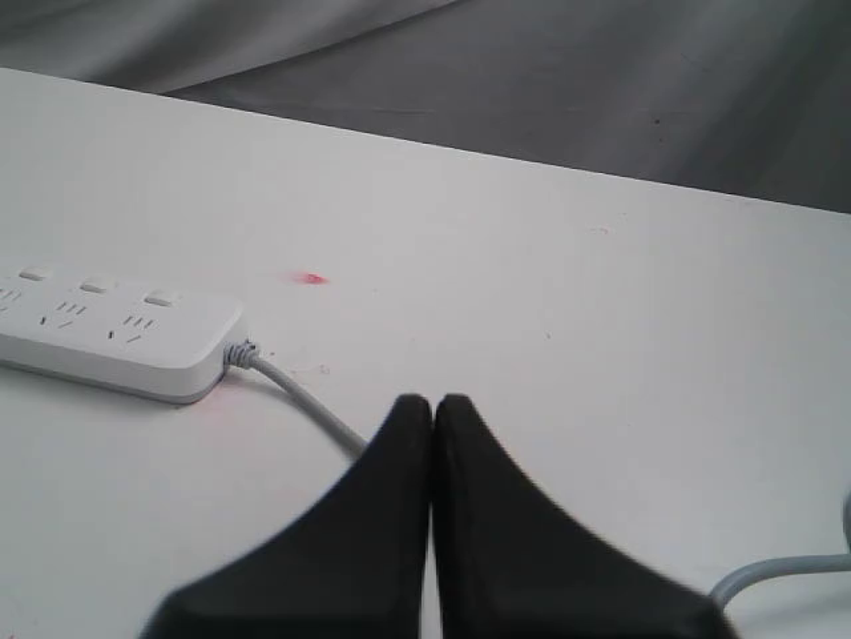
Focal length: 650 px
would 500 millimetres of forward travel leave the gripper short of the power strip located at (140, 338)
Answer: no
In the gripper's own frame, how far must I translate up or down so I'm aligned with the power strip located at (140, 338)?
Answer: 77 millimetres down
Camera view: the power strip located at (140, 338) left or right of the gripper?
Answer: left
